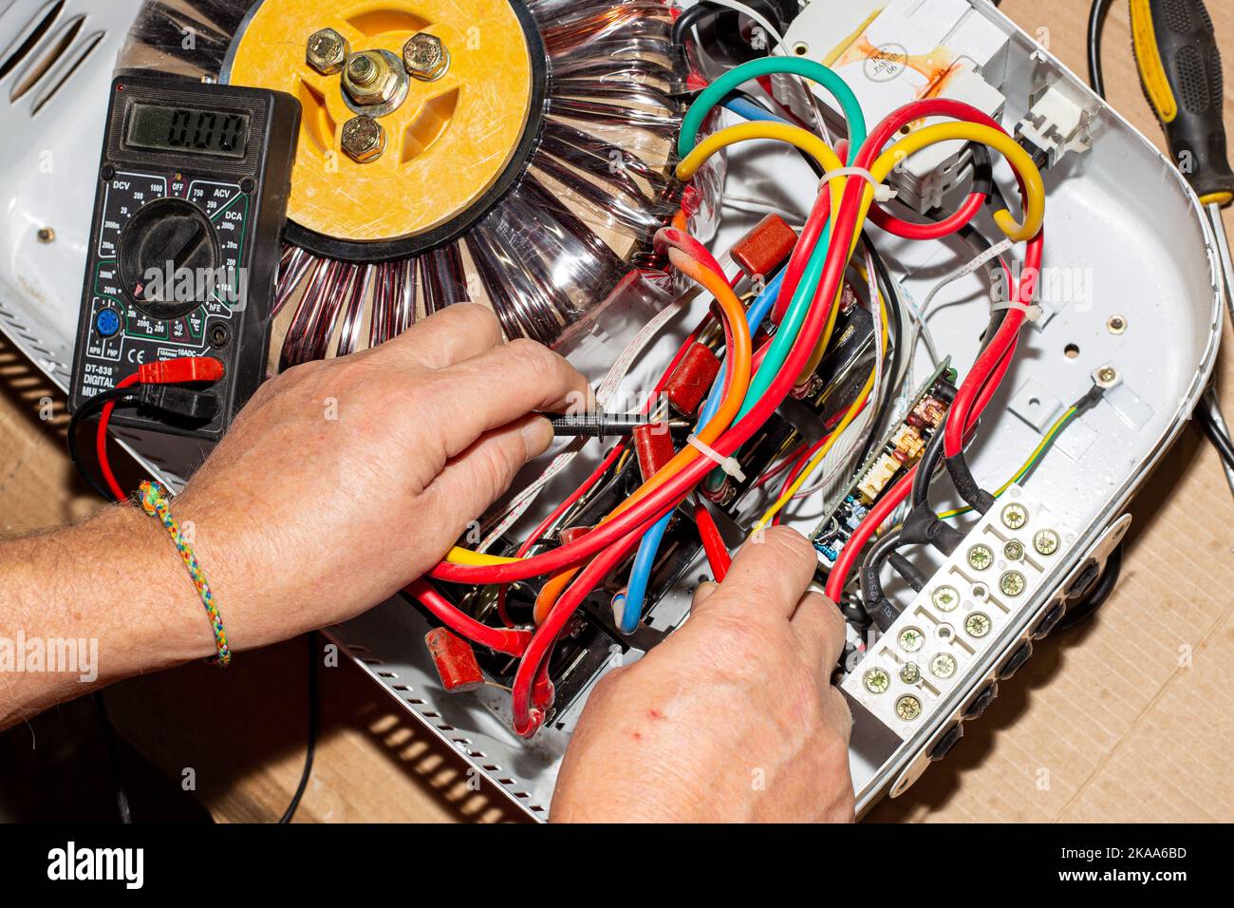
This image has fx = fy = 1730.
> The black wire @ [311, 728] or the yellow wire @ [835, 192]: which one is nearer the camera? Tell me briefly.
The yellow wire, I think.
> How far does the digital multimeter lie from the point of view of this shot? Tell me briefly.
Roughly 0.635 m.
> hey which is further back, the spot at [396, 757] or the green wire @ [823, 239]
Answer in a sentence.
The spot at [396, 757] lies farther out.
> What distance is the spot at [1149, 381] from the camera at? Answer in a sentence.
It's 0.673 m away.
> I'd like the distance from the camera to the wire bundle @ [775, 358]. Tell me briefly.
Depth: 0.610 m.
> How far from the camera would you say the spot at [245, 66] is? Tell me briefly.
Somewhere near 0.661 m.
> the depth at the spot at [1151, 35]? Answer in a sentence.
I'd estimate 0.763 m.
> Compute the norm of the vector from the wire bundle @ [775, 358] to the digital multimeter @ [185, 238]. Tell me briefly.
0.220 m or so.
